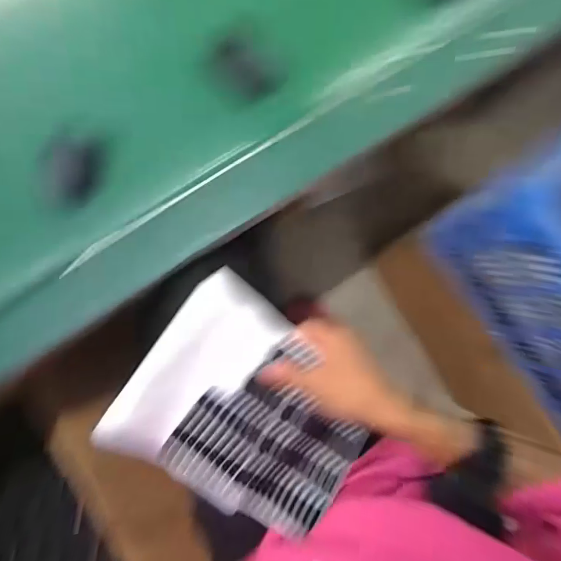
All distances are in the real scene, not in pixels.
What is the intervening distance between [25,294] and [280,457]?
38.8cm

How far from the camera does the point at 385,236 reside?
1151mm

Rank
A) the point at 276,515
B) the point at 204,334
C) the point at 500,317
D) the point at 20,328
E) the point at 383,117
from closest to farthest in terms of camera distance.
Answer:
1. the point at 204,334
2. the point at 276,515
3. the point at 20,328
4. the point at 500,317
5. the point at 383,117

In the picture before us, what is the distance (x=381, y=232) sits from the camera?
3.784 ft

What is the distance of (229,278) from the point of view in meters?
0.389

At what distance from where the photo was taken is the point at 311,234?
3.942 ft

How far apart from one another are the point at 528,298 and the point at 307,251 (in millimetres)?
689

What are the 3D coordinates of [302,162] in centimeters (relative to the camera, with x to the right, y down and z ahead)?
(4.3, -22.7, 80.0)

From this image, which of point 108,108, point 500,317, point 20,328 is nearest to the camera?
point 20,328

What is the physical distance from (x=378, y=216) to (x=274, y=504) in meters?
0.858

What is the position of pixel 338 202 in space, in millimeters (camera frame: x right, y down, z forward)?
(164, -221, 1171)

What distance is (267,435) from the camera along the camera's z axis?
430 mm

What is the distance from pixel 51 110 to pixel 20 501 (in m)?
0.742

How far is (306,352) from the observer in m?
0.438

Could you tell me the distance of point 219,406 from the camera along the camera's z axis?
41.2cm

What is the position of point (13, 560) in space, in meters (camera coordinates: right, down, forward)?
(-0.522, 0.547, 0.807)

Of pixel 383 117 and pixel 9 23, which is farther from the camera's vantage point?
pixel 383 117

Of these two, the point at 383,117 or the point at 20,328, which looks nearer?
the point at 20,328

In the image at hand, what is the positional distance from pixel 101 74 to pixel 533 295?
68.5cm

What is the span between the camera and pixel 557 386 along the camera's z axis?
0.663m

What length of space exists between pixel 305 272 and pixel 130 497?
0.722 meters

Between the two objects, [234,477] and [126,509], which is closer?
[234,477]

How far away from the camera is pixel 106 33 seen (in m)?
0.574
